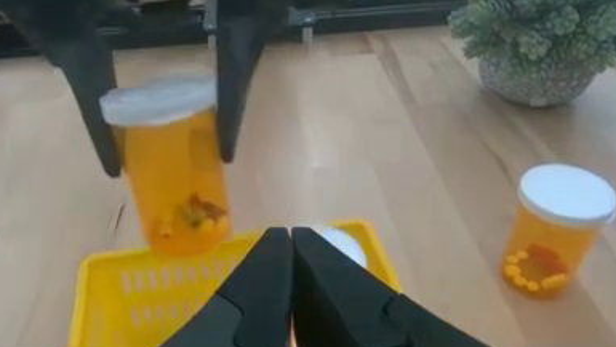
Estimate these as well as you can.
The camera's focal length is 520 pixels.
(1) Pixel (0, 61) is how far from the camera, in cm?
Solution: 54.1 cm
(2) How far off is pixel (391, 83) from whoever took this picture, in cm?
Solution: 49.9 cm
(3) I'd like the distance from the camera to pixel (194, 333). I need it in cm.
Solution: 6.1 cm
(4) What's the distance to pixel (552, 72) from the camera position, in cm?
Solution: 41.3 cm
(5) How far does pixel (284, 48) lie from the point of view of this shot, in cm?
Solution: 55.8 cm
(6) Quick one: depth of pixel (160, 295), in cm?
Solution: 26.9 cm
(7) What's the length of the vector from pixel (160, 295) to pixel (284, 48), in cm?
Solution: 35.5 cm
